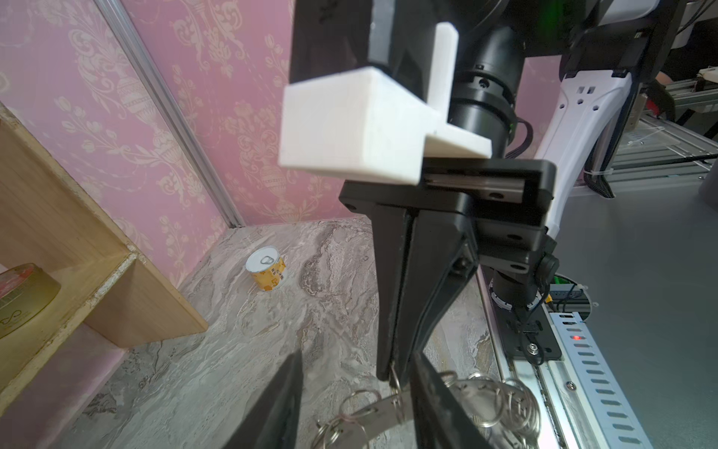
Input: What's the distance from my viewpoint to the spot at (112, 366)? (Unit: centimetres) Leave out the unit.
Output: 51.2
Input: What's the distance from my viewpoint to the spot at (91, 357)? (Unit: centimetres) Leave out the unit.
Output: 49.8
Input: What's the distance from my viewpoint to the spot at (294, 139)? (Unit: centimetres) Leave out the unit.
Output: 6.5
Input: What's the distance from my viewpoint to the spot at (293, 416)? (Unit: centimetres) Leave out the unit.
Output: 8.4
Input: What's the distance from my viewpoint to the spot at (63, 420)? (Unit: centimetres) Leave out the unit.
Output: 44.8
